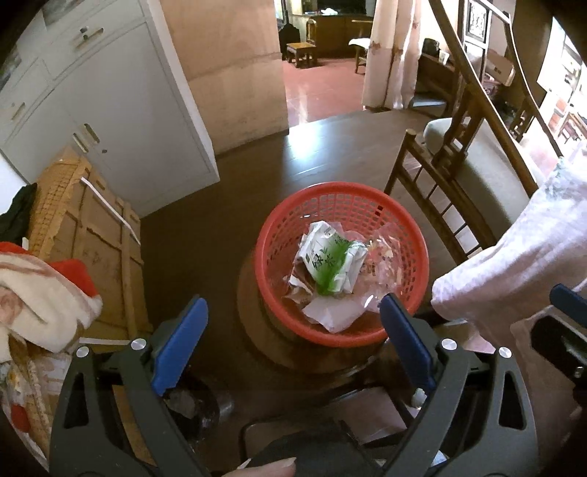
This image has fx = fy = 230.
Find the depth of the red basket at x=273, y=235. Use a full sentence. In camera coordinates, the red basket at x=273, y=235 has a depth of 10.8 in.
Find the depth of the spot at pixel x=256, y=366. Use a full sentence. In camera coordinates, the spot at pixel x=256, y=366 has a depth of 26.0 in.
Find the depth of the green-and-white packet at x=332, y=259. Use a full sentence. In camera coordinates, the green-and-white packet at x=332, y=259 has a depth of 10.7 in.
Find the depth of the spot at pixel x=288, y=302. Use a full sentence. In camera coordinates, the spot at pixel x=288, y=302 has a depth of 10.7 in.
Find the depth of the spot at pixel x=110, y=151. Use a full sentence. In camera coordinates, the spot at pixel x=110, y=151 has a depth of 24.3 in.
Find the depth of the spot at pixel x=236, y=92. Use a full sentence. In camera coordinates, the spot at pixel x=236, y=92 has a depth of 40.2 in.
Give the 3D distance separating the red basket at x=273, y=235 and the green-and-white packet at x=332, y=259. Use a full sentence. In the real scene, the red basket at x=273, y=235 and the green-and-white packet at x=332, y=259 are separated by 3.0 in, point to point.
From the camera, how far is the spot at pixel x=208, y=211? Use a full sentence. In camera coordinates, the spot at pixel x=208, y=211 has a depth of 38.4 in.
